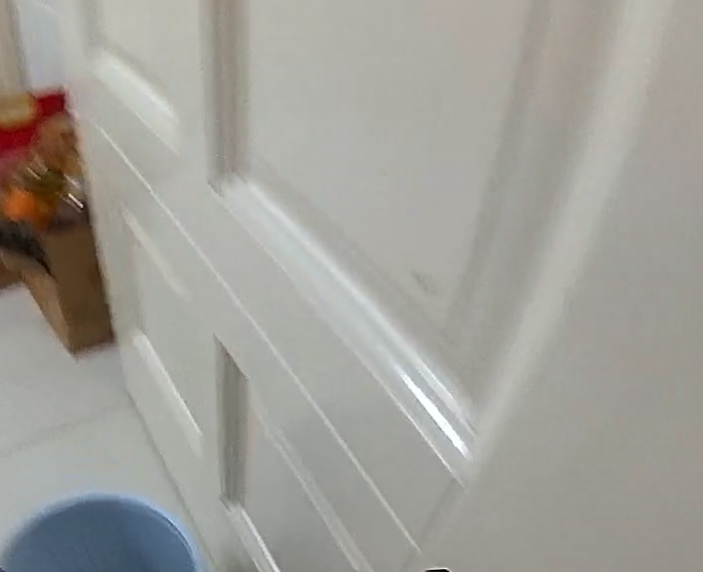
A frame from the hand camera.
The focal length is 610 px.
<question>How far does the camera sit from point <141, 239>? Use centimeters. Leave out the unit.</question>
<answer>62.5</answer>
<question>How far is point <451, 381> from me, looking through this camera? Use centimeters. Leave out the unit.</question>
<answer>25.7</answer>
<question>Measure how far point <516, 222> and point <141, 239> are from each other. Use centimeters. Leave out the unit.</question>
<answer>50.6</answer>
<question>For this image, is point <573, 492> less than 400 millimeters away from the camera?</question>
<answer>Yes</answer>
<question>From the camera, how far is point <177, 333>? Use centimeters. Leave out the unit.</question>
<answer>62.6</answer>
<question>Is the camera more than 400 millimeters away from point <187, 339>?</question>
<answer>Yes</answer>
